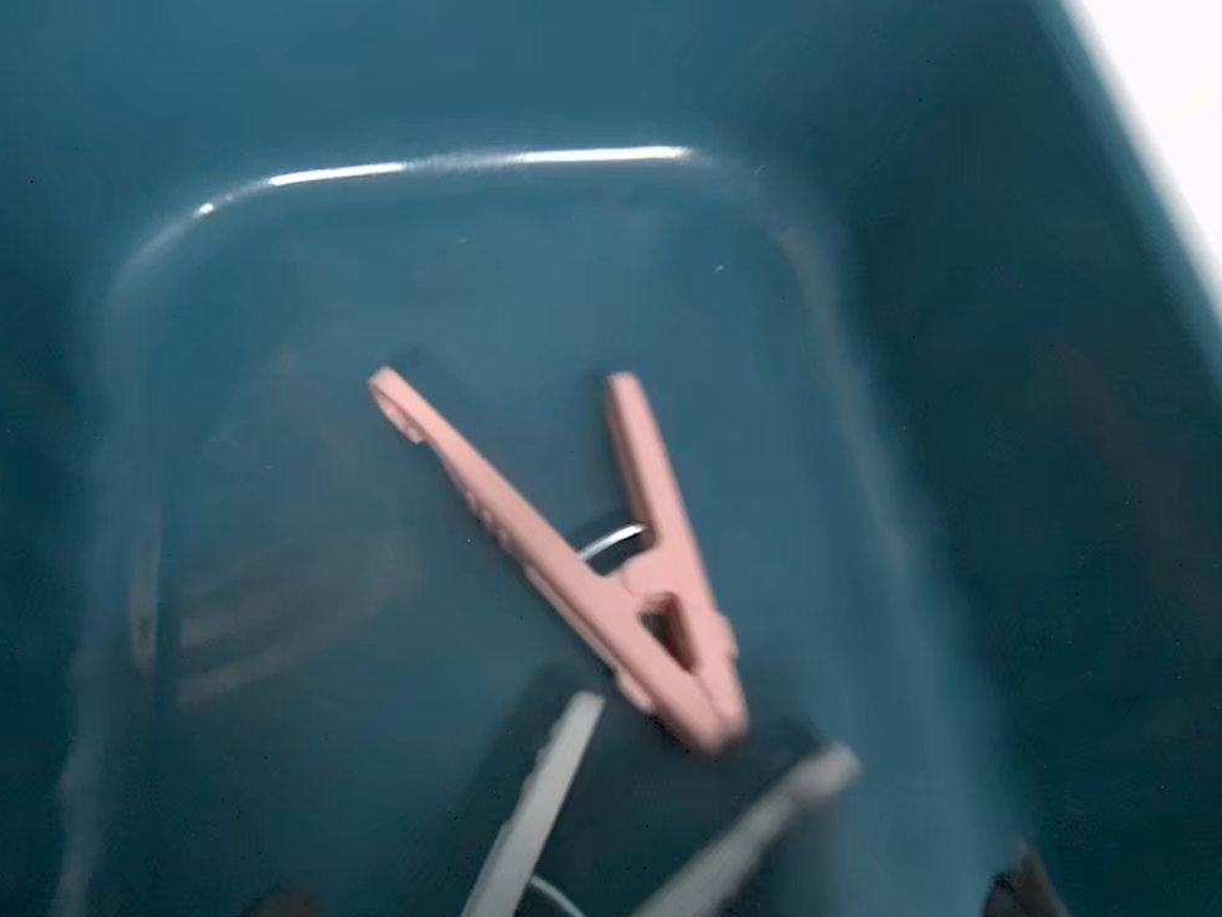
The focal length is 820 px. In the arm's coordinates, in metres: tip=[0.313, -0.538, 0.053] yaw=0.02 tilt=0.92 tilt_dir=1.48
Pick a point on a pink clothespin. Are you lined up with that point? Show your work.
Pink clothespin: at (675, 674)
Where the gripper would land if lowered vertically: (616, 883)
Offset right in the picture ≈ 0.008 m
Offset up in the picture ≈ 0.027 m
Picture right, in the arm's axes = (cos(yaw), sin(yaw)) = (cos(0.02), sin(0.02)) = (1.000, 0.020)
Picture up, in the arm's axes = (-sin(yaw), cos(yaw)) = (-0.020, 1.000)
Move = offset right * picture right + offset up * picture up = 0.008 * (1.000, 0.020) + 0.027 * (-0.020, 1.000) = (0.007, 0.027) m
New position = tip + move = (0.313, -0.538) + (0.007, 0.027) = (0.320, -0.511) m
Distance to move = sqrt(0.007^2 + 0.027^2) = 0.028 m
Lined up (within 0.02 m)? 0.028 >= 0.02, so no
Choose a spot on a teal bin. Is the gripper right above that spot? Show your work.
Teal bin: at (14, 634)
Where the gripper would land if lowered vertically: (616, 883)
Offset right in the picture ≈ -0.084 m
Offset up in the picture ≈ 0.030 m
Picture right, in the arm's axes = (cos(yaw), sin(yaw)) = (cos(0.02), sin(0.02)) = (1.000, 0.020)
Picture up, in the arm's axes = (-sin(yaw), cos(yaw)) = (-0.020, 1.000)
Move = offset right * picture right + offset up * picture up = -0.084 * (1.000, 0.020) + 0.030 * (-0.020, 1.000) = (-0.085, 0.028) m
New position = tip + move = (0.313, -0.538) + (-0.085, 0.028) = (0.228, -0.510) m
Distance to move = sqrt((-0.085)^2 + 0.028^2) = 0.089 m
Lined up (within 0.02 m)? 0.089 >= 0.02, so no
